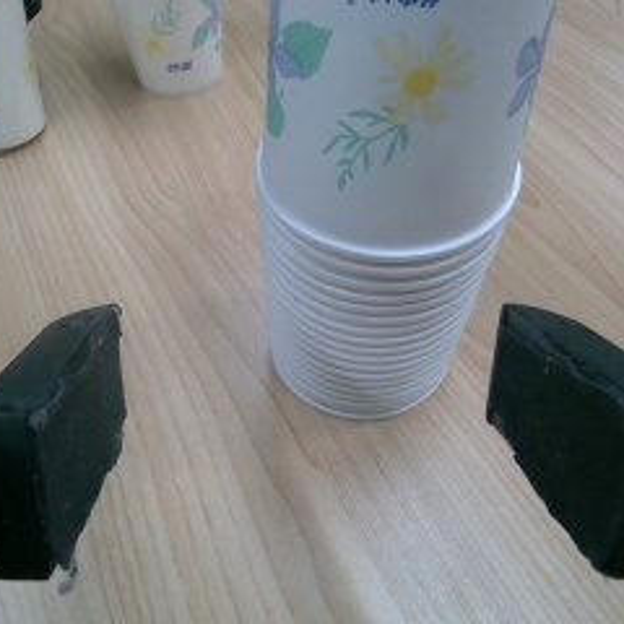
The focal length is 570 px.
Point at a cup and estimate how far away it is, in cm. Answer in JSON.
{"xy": [172, 32], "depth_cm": 30.5}
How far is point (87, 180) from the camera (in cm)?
30.3
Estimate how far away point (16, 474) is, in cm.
6.7
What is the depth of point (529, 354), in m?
0.088
